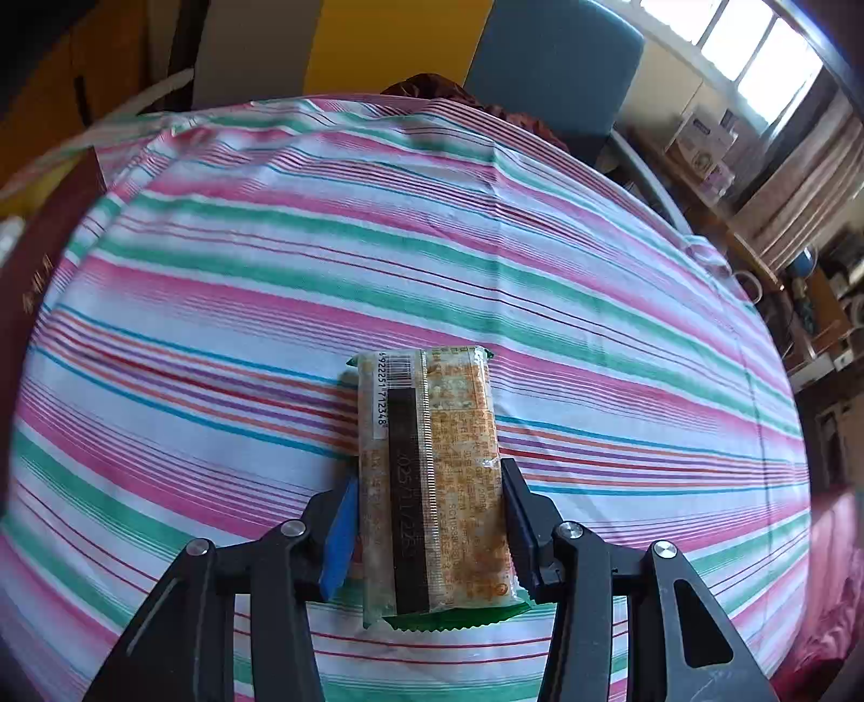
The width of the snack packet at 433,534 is 4.8cm.
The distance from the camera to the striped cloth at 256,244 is 15.7cm.
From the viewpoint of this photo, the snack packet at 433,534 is 9.9cm away.
